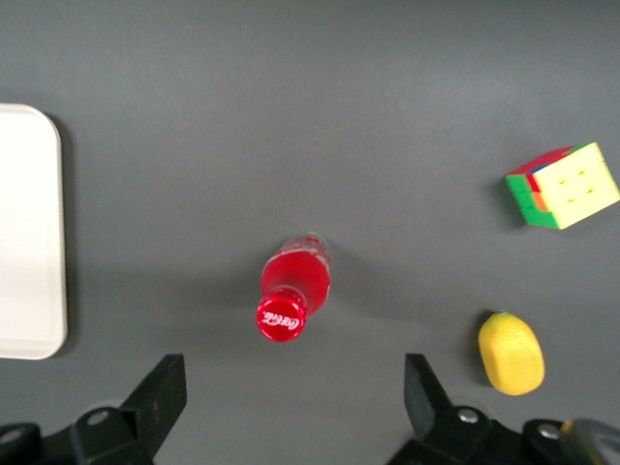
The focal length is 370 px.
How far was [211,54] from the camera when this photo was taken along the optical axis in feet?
1.23

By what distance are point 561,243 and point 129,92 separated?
0.47 meters

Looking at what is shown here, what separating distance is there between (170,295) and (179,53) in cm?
25.2

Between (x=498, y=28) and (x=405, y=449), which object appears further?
(x=498, y=28)

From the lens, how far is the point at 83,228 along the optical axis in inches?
15.61

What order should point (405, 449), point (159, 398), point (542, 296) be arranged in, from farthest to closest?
point (542, 296), point (159, 398), point (405, 449)

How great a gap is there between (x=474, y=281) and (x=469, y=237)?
0.05 meters

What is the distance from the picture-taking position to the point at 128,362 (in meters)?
0.41

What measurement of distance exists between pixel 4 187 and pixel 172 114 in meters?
0.20

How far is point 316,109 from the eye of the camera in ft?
1.24

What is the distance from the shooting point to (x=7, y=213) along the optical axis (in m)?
0.40

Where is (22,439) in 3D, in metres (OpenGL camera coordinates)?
(-0.070, -0.049, -0.089)

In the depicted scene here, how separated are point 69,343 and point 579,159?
543mm

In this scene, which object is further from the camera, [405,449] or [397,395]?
[397,395]

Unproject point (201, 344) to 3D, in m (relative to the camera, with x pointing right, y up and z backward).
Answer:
(-0.123, -0.122, -0.406)

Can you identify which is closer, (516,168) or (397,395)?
(516,168)

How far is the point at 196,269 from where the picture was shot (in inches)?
15.67

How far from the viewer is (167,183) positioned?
390 mm

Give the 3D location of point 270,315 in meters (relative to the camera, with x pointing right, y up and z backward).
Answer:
(-0.026, -0.049, -0.225)

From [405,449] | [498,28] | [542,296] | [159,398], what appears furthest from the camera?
[542,296]

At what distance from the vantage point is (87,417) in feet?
0.32

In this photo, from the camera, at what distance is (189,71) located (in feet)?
1.24

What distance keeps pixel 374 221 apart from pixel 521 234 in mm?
154
